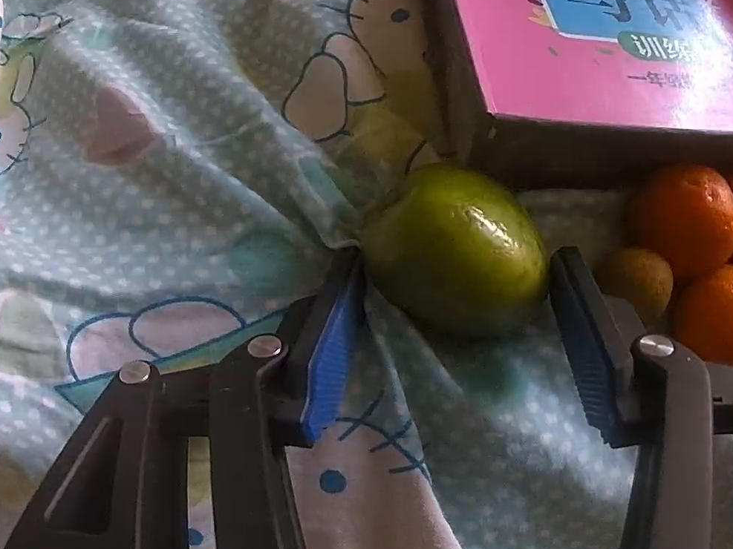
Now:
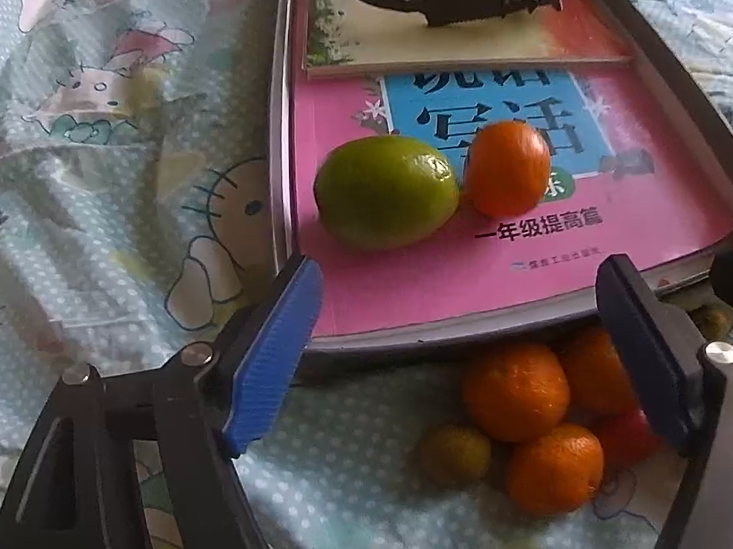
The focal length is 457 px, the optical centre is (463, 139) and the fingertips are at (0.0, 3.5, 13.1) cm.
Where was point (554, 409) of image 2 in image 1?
out of view
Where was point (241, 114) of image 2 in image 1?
out of view
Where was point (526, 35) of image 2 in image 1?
out of view
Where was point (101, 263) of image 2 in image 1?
[206, 61]
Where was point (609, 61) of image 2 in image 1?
out of view
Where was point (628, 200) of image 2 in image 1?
out of view
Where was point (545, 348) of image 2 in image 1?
[718, 173]
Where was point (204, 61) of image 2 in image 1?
out of view
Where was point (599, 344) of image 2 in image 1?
out of view
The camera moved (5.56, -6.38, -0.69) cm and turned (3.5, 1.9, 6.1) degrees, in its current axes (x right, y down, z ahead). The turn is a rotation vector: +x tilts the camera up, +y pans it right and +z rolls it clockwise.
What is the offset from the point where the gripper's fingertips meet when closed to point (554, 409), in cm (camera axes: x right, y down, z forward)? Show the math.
Match in image 1: out of view, so can't triangulate
Depth ≈ 13.6 cm
Right of the camera ≈ 3.2 cm
Down from the camera ≈ 9.3 cm
Offset = (right, down, depth) - fingertips = (3.2, 9.3, 13.6) - (0.0, 3.5, 13.1) = (3.2, 5.8, 0.5) cm
Is that point where the fingertips would close? no
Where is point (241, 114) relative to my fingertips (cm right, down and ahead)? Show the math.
Match in image 1: out of view, so can't triangulate
Depth ≈ 20.4 cm
Right of the camera ≈ -10.8 cm
Down from the camera ≈ -1.2 cm
Offset = (right, down, depth) - fingertips = (-10.8, -1.2, 20.4) - (0.0, 3.5, 13.1) = (-10.8, -4.7, 7.3) cm
Is that point where the fingertips would close? no
